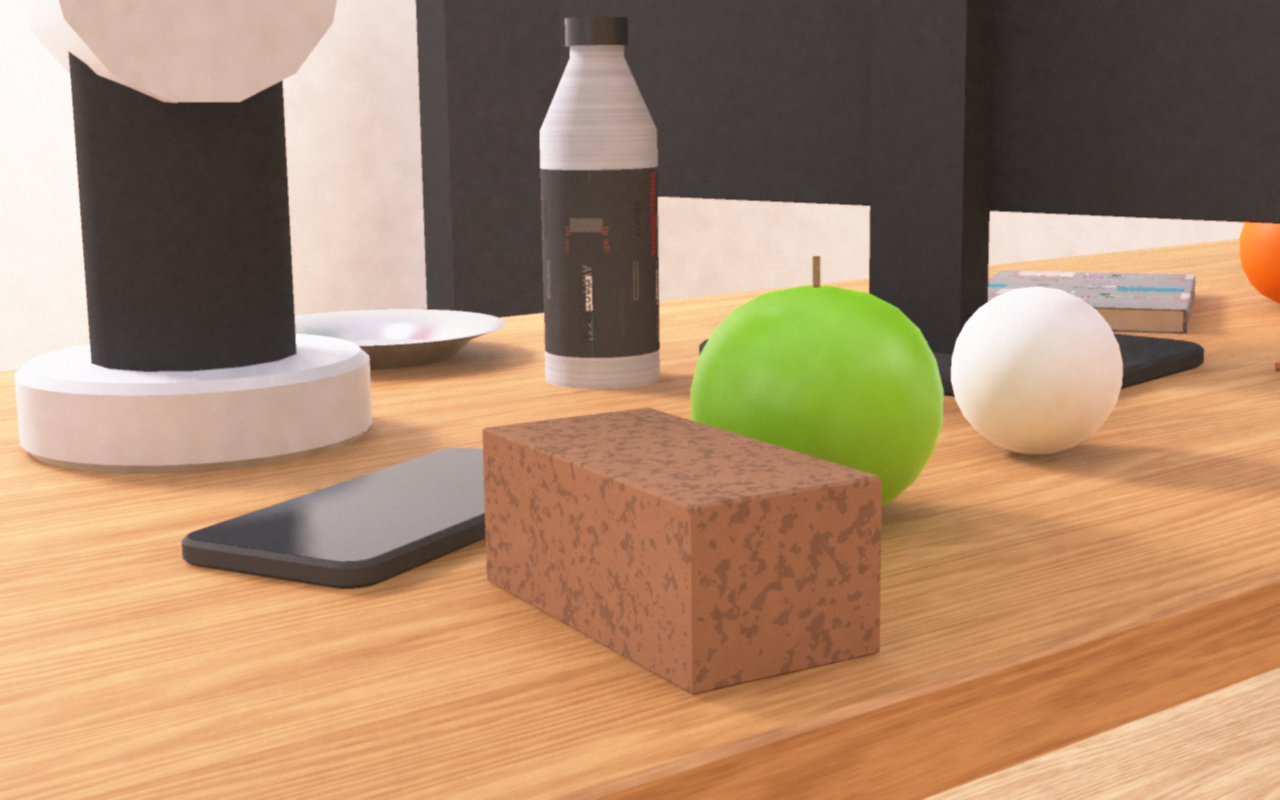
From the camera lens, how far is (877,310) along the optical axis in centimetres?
54.2

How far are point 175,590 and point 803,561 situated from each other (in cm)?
19.4

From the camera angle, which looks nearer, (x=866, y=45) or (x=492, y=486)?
(x=492, y=486)

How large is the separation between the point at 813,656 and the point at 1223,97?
0.448m

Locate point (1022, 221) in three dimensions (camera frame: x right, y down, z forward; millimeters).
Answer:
(977, -456, 4336)

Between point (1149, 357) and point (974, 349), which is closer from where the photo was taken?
point (974, 349)

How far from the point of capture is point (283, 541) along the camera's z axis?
0.514 metres

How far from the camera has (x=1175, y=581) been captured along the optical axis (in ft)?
1.603

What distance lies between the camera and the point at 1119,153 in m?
0.794

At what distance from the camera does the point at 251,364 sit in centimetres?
67.9

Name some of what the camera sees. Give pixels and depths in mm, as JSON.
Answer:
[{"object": "box", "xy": [685, 544], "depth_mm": 397}, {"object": "ball", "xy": [1036, 370], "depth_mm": 624}]

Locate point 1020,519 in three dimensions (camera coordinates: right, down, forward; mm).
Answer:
(126, 39, 561)

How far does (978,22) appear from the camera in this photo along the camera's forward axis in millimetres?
818

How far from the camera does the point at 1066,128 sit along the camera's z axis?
0.811 meters

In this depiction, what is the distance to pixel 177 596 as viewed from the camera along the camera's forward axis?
488 millimetres

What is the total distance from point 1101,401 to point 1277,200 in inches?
7.09

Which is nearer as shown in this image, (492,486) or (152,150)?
(492,486)

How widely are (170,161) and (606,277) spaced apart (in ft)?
0.749
